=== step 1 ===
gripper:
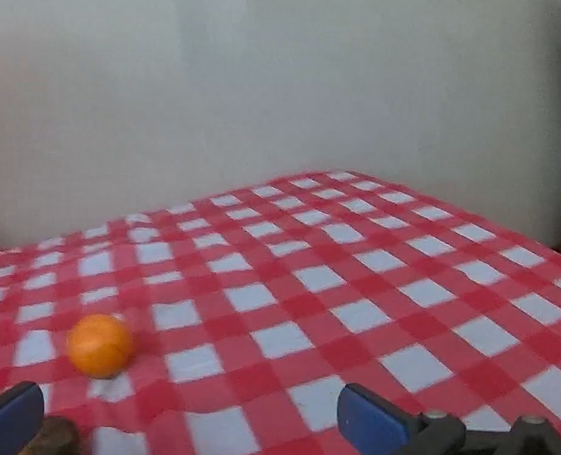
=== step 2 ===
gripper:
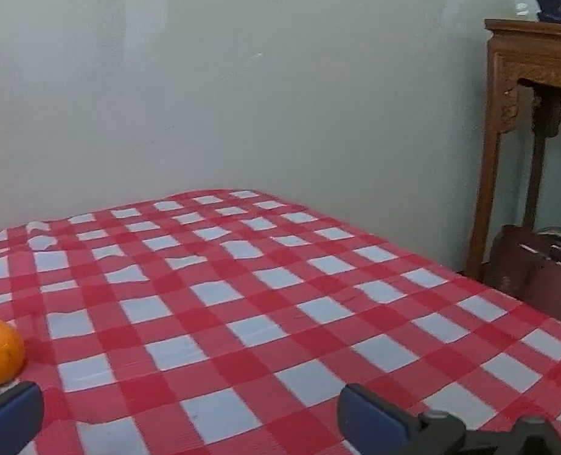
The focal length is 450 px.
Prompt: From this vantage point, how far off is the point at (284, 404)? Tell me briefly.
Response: Somewhere near 0.218 metres.

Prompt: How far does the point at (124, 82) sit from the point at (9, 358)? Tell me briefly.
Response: That's roughly 0.417 metres.

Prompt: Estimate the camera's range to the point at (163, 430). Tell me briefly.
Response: The point at (163, 430) sits about 0.193 metres away.

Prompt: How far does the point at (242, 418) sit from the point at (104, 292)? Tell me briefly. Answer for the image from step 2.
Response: Close to 0.174 metres.

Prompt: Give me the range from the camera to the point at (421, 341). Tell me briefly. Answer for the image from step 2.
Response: The camera is 0.277 metres from the point at (421, 341).

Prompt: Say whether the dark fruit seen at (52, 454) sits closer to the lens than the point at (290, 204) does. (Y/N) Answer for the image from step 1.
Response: Y

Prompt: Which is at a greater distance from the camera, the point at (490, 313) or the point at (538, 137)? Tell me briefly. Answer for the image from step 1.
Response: The point at (538, 137) lies farther out.

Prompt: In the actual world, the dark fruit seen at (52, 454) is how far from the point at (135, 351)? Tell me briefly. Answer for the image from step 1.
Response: Best guess: 0.112 metres.

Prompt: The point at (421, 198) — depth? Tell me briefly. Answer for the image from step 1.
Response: It's 0.498 metres away.

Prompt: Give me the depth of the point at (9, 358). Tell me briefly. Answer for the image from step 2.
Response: That's 0.206 metres.

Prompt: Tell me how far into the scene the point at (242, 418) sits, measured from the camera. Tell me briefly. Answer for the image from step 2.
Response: It's roughly 0.206 metres from the lens.

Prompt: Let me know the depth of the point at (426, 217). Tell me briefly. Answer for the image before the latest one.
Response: I'd estimate 0.445 metres.

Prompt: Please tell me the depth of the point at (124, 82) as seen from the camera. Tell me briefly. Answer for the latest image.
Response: 0.530 metres or so.

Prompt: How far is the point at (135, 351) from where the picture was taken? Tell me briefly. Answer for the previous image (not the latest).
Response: The depth is 0.266 metres.

